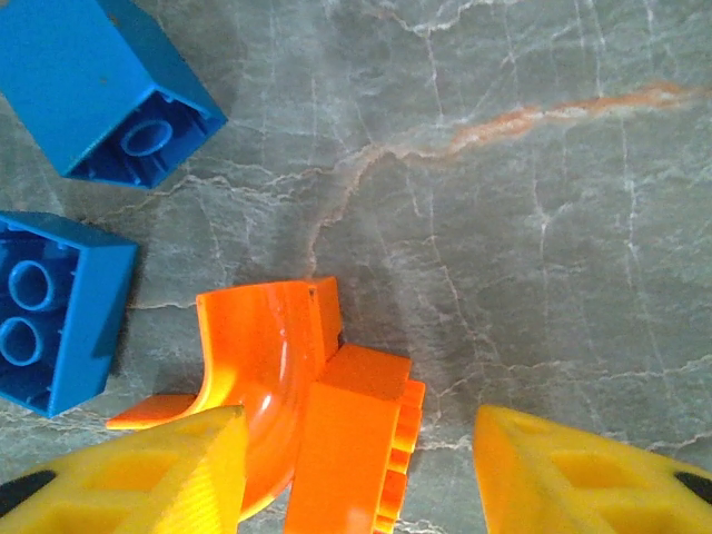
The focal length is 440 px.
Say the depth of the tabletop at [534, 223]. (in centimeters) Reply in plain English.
From where the picture was taken, the tabletop at [534, 223] is about 10.8 cm away.
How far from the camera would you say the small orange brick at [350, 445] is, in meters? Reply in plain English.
The range from the camera to the small orange brick at [350, 445] is 0.088 m.
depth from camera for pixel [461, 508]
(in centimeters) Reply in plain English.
From where the picture was taken, pixel [461, 508] is about 11.7 cm away.
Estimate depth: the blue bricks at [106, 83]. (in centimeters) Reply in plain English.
The estimated depth of the blue bricks at [106, 83] from the camera is 9.3 cm.
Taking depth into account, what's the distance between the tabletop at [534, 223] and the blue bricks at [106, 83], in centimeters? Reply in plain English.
From the tabletop at [534, 223] to the blue bricks at [106, 83] it is 10.4 cm.
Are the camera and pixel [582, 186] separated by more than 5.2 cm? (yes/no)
yes
